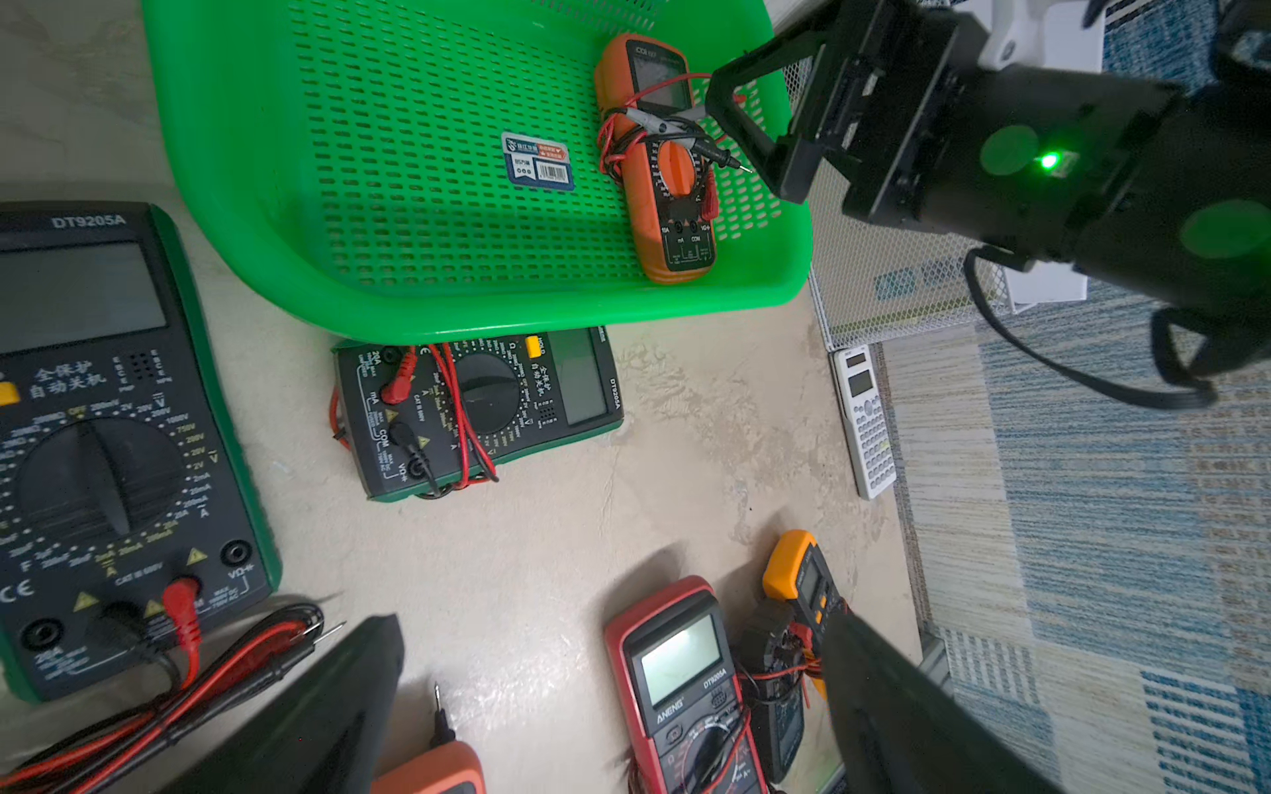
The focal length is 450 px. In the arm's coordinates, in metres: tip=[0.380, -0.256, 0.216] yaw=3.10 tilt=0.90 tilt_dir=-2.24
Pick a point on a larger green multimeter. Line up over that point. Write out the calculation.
Larger green multimeter: at (130, 505)
Spot straight below the gripper: (408, 545)
Offset right in the image ~ -0.108 m
Offset up in the image ~ 0.024 m
Image right, in the arm's axes = (cos(yaw), sin(yaw)) = (cos(3.10), sin(3.10)) = (-0.999, 0.042)
Image up, in the arm's axes = (-sin(yaw), cos(yaw)) = (-0.042, -0.999)
Move = offset right * image right + offset up * image up = -0.108 * (-0.999, 0.042) + 0.024 * (-0.042, -0.999) = (0.107, -0.029) m
New position = tip + move = (0.380, -0.256) + (0.107, -0.029) = (0.487, -0.285) m
Length of the move = sqrt(0.107**2 + (-0.029)**2) = 0.111 m
Lined up before moving (within 0.02 m)? 0.111 >= 0.02, so no
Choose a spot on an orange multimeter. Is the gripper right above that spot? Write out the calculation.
Orange multimeter: at (664, 172)
Spot straight below the gripper: (408, 545)
Offset right in the image ~ 0.146 m
Offset up in the image ~ 0.249 m
Image right, in the arm's axes = (cos(yaw), sin(yaw)) = (cos(3.10), sin(3.10)) = (-0.999, 0.042)
Image up, in the arm's axes = (-sin(yaw), cos(yaw)) = (-0.042, -0.999)
Move = offset right * image right + offset up * image up = 0.146 * (-0.999, 0.042) + 0.249 * (-0.042, -0.999) = (-0.156, -0.243) m
New position = tip + move = (0.380, -0.256) + (-0.156, -0.243) = (0.224, -0.499) m
Length of the move = sqrt((-0.156)**2 + (-0.243)**2) = 0.289 m
Lined up (within 0.02 m)? 0.289 >= 0.02, so no
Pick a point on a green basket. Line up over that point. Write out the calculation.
Green basket: at (337, 111)
Spot straight below the gripper: (408, 545)
Offset right in the image ~ -0.060 m
Offset up in the image ~ 0.224 m
Image right, in the arm's axes = (cos(yaw), sin(yaw)) = (cos(3.10), sin(3.10)) = (-0.999, 0.042)
Image up, in the arm's axes = (-sin(yaw), cos(yaw)) = (-0.042, -0.999)
Move = offset right * image right + offset up * image up = -0.060 * (-0.999, 0.042) + 0.224 * (-0.042, -0.999) = (0.051, -0.226) m
New position = tip + move = (0.380, -0.256) + (0.051, -0.226) = (0.431, -0.482) m
Length of the move = sqrt(0.051**2 + (-0.226)**2) = 0.232 m
Lined up before moving (within 0.02 m)? 0.232 >= 0.02, so no
